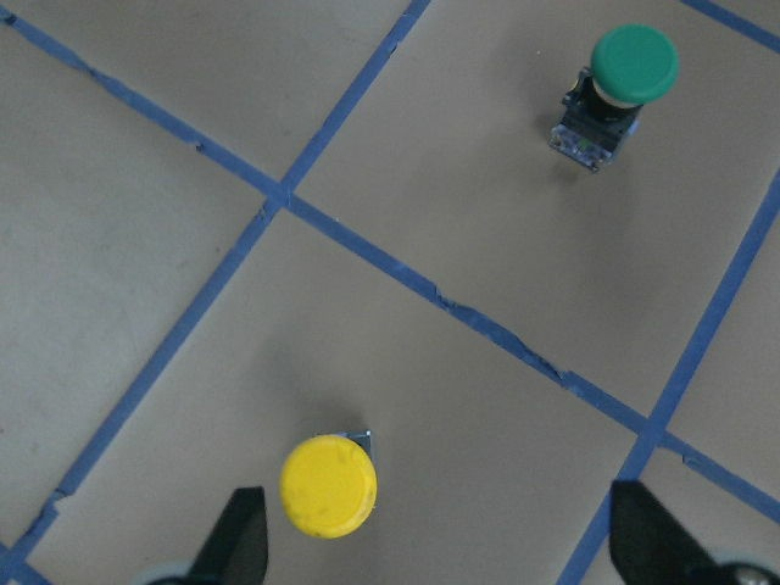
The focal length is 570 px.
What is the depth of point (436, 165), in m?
0.325
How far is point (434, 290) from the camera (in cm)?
31.1
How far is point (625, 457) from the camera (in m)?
0.290
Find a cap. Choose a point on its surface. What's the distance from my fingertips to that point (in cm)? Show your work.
Where the fingertips would meet: at (434, 496), depth: about 16.0 cm
Cap: at (329, 474), depth: about 21.9 cm
Forward = object depth - fingertip depth = 21.9 - 16.0 = 5.9 cm
Right of the fingertips: about -3.6 cm
Down from the fingertips: about 1.3 cm
Distance = sqrt(forward^2 + right^2 + down^2) = sqrt(5.9^2 + (-3.6)^2 + 1.3^2) = 7.0 cm
